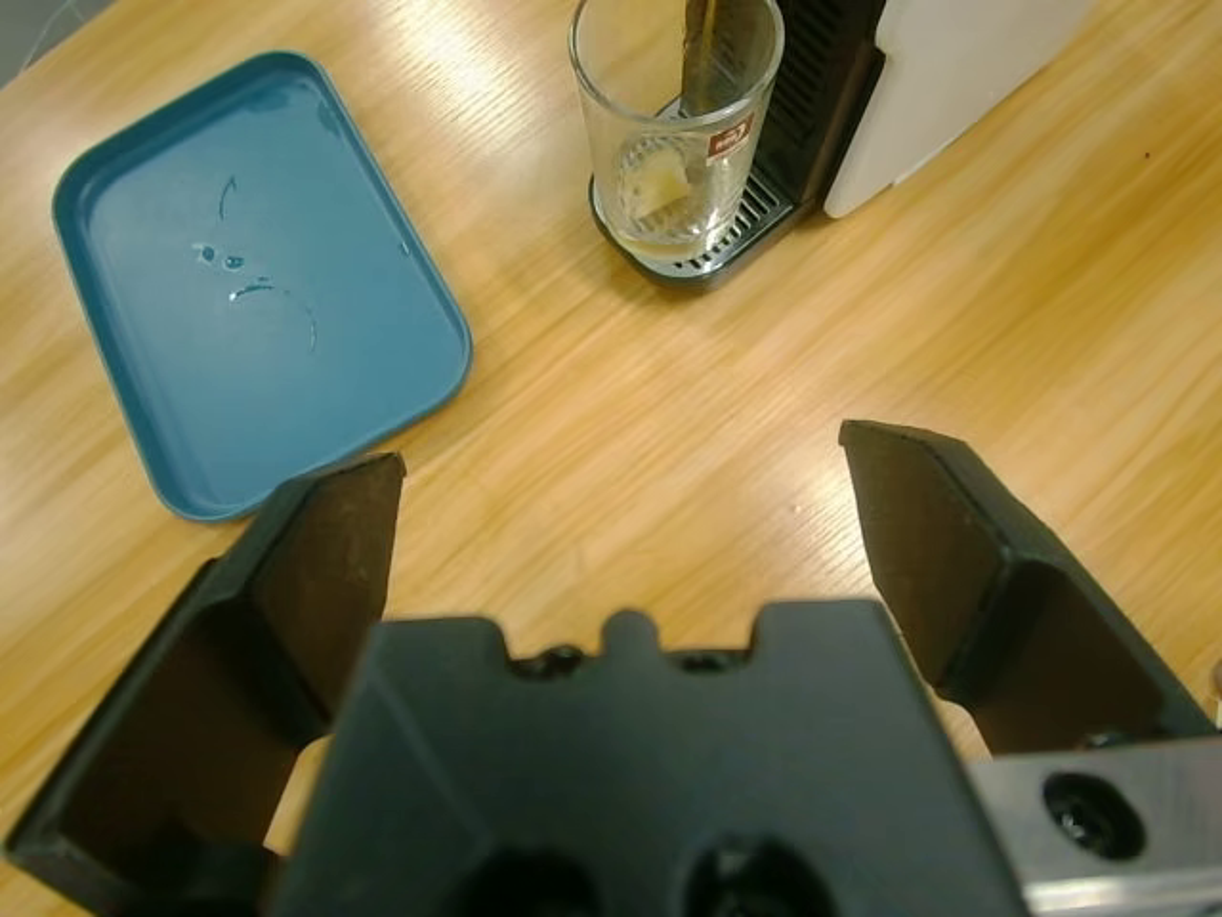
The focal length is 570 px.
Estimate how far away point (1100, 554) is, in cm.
25.9
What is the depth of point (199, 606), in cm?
7.0
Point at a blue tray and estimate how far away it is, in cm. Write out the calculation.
Position in the image: (277, 323)
Opposite edges: (105, 363), (398, 203)
Size in pixels = √((398 − 105)² + (363 − 203)²) = 334 px
True size ≈ 17.2 cm
Depth = focal length × true size ÷ size in pixels = 570 × 17.2 ÷ 334 = 29.4 cm
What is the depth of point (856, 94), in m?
0.212
